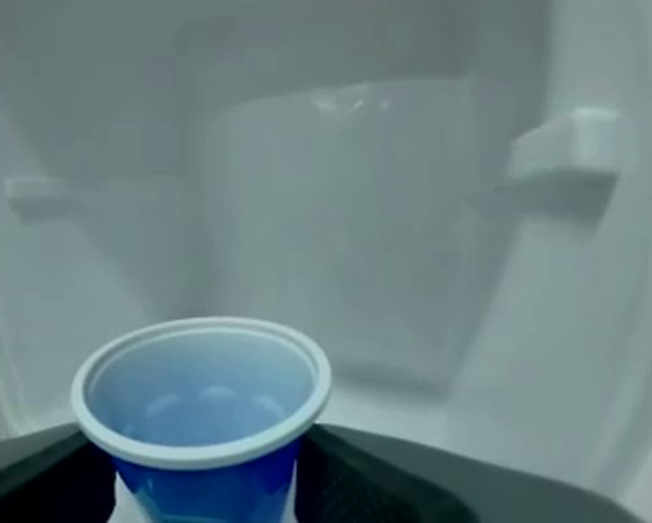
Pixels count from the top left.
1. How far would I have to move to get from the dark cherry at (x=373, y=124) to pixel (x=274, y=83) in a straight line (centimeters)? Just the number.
No dark cherry in view.
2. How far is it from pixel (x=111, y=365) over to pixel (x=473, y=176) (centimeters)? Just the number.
19.9
